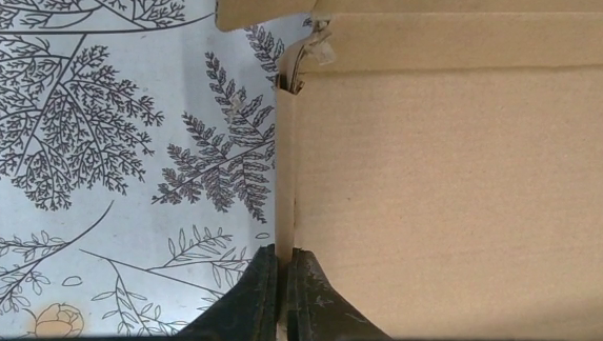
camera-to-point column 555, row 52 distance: 158 millimeters
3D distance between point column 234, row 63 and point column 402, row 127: 61 millimeters
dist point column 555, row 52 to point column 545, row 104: 19 millimeters
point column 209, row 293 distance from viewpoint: 171 millimeters
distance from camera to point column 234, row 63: 149 millimeters
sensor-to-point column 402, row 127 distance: 159 millimeters
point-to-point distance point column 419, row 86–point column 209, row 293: 108 millimeters
